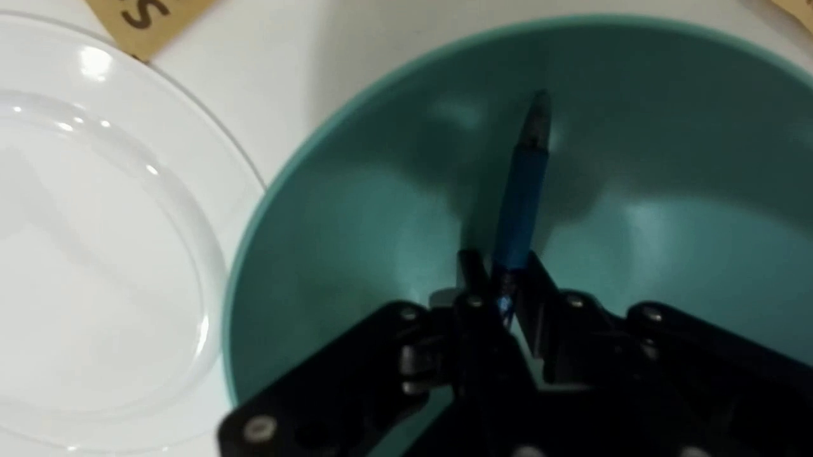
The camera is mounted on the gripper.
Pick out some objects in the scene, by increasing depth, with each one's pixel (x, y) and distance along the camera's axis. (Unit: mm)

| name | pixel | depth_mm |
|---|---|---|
| teal bowl | [679, 174] | 142 |
| white plate | [124, 205] | 168 |

